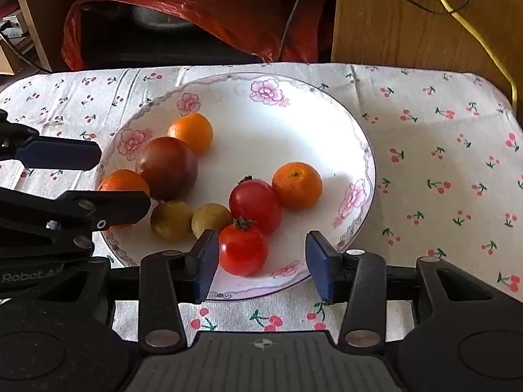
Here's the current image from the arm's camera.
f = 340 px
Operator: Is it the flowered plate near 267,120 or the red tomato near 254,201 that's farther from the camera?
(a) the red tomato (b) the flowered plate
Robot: b
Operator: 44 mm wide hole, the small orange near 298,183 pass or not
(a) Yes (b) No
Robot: a
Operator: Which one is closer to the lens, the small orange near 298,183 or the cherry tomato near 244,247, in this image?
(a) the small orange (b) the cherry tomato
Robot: b
